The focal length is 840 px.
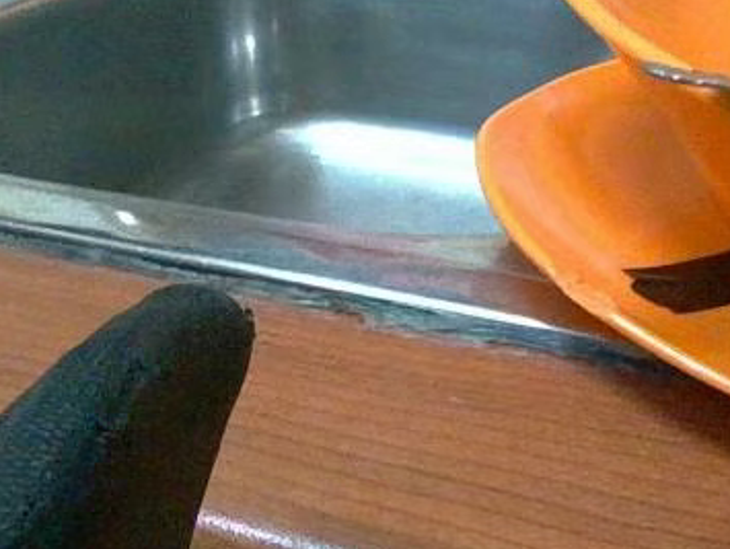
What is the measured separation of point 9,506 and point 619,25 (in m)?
0.129

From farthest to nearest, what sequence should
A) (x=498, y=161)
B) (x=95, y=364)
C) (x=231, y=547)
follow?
(x=498, y=161) > (x=231, y=547) > (x=95, y=364)

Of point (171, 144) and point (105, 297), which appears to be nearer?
point (105, 297)

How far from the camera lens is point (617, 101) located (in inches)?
9.50

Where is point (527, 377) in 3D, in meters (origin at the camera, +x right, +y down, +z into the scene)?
(0.034, 0.021, 0.171)

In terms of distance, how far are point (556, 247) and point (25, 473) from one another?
12.7cm

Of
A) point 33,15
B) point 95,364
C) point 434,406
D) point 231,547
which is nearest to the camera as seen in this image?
point 95,364

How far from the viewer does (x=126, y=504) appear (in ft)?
0.242

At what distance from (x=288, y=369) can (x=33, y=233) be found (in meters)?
0.088

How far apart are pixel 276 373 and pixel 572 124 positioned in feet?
0.378

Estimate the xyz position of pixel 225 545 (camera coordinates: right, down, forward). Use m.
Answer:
(-0.023, 0.045, 0.143)

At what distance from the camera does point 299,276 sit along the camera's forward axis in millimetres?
199

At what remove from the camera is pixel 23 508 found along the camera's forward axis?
0.064 meters

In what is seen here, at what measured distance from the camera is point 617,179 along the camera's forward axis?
0.214 metres

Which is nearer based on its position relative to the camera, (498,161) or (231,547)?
(231,547)

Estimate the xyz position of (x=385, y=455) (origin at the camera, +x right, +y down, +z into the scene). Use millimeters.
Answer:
(4, 33, 154)

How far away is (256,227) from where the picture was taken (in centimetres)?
22.2

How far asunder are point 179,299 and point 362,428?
0.073 meters

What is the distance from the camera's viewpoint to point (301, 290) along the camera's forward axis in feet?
0.649

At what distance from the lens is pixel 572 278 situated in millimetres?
162

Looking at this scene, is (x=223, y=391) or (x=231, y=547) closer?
(x=223, y=391)

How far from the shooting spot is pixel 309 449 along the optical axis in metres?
0.157

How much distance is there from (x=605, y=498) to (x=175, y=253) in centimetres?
11.9
